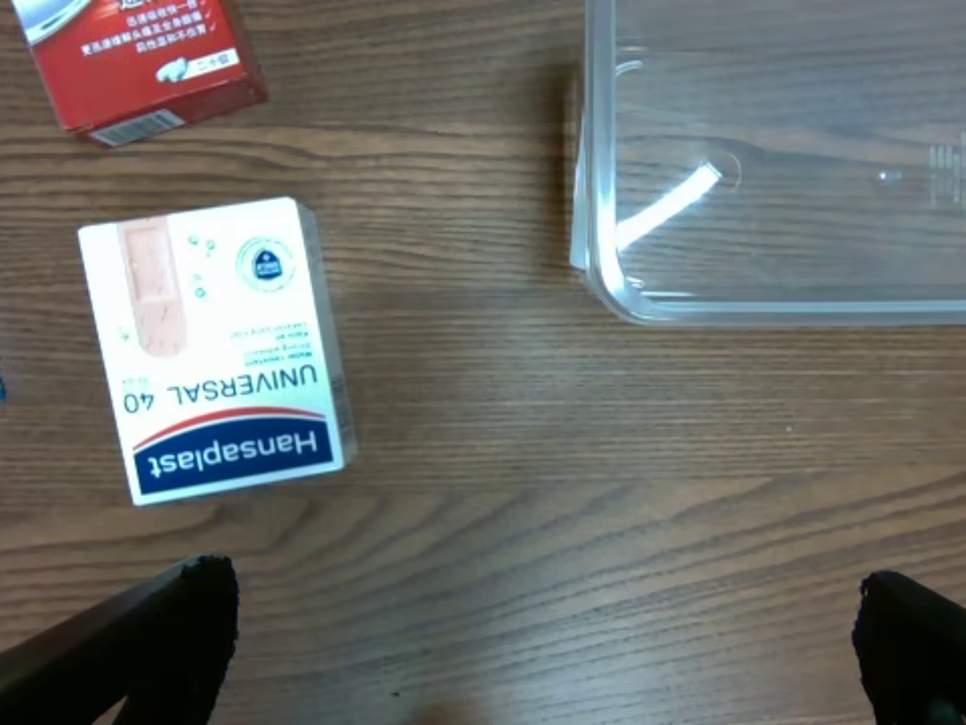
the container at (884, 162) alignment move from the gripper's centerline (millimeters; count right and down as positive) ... 161, -23
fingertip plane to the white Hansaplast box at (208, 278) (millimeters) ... 164
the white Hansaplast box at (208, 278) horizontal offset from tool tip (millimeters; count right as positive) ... -126
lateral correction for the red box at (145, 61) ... left
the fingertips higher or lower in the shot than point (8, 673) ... higher
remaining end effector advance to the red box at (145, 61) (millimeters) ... 198
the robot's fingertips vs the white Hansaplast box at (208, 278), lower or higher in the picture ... lower
